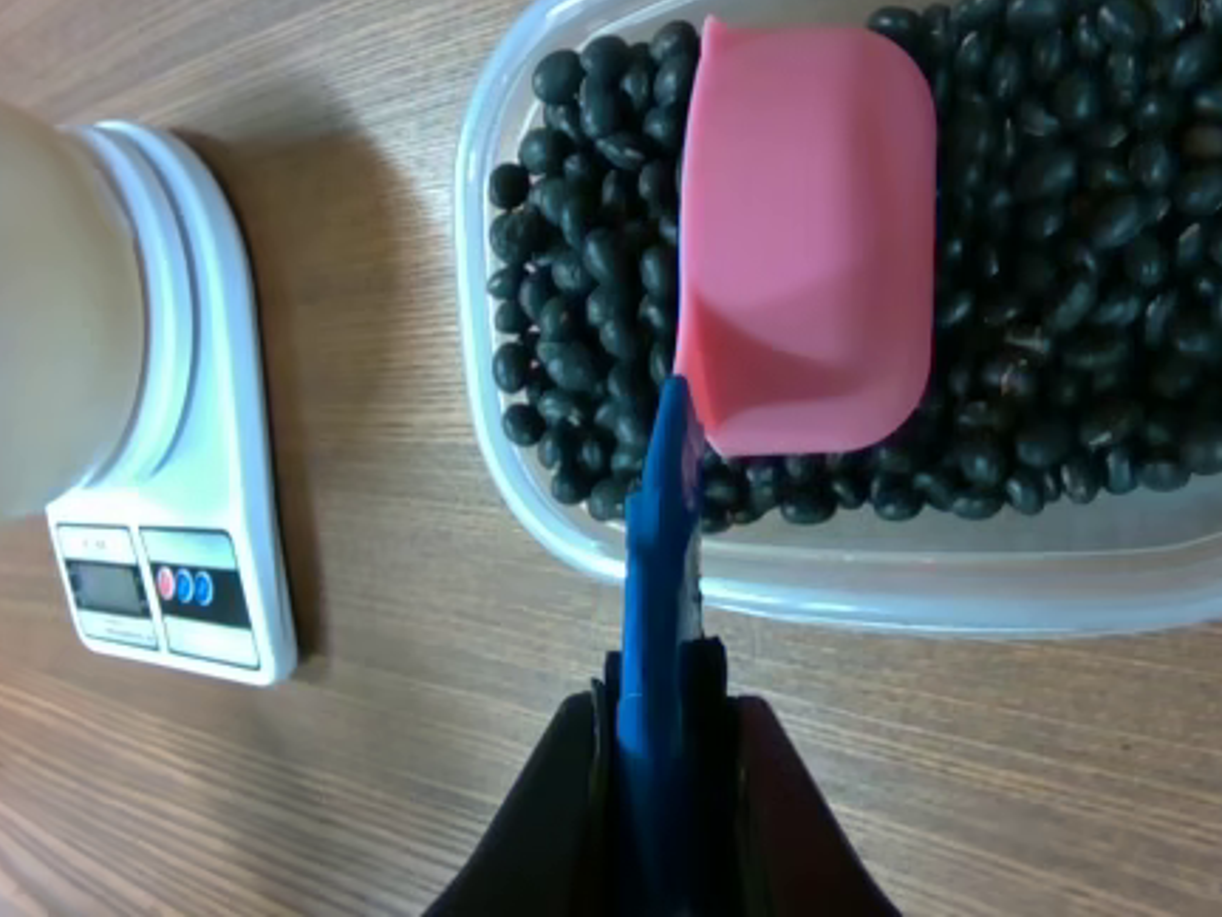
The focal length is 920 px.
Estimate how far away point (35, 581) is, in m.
0.475
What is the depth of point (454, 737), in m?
0.311
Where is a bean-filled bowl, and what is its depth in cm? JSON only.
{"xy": [1169, 553], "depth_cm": 12.9}
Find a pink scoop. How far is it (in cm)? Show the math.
Location: (804, 346)
Opposite edges: (801, 450), (813, 29)
Apparent size = sqrt((813 - 801)^2 + (450 - 29)^2) = 421 px
True size: about 6.4 cm
Depth = focal length * true size / apparent size = 920 * 6.4 / 421 = 14.0 cm
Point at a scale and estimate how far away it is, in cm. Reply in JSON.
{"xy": [162, 525], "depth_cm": 35.8}
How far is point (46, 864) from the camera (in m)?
0.499
